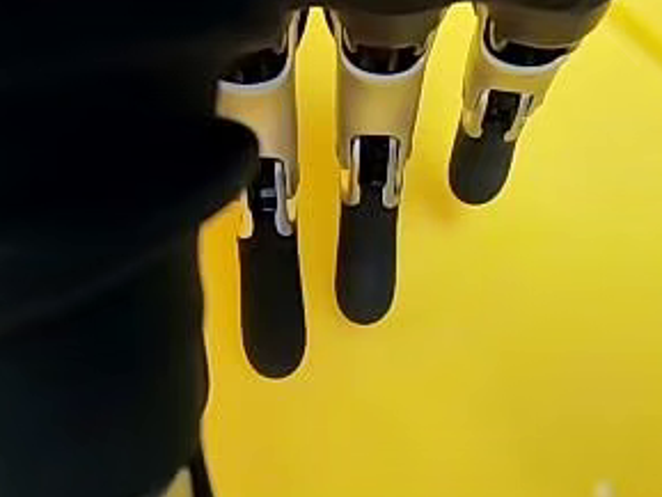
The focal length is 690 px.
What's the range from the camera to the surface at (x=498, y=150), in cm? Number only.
15.2
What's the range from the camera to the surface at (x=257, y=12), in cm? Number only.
6.0
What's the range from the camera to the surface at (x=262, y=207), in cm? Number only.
14.2
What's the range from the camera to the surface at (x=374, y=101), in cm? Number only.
13.1
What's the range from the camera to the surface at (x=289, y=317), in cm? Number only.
15.7
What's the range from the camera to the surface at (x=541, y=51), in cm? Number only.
11.7
